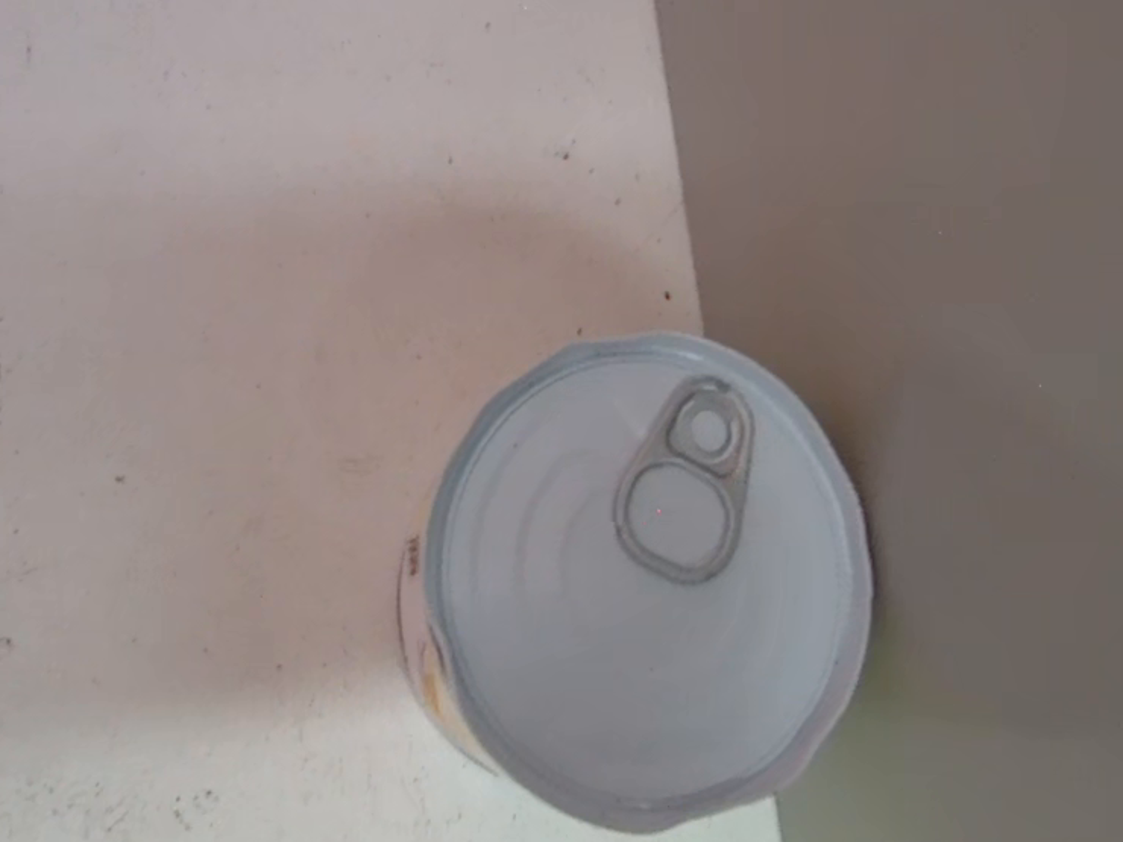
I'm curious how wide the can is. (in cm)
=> 7.4 centimeters
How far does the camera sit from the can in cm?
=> 16.2 centimeters
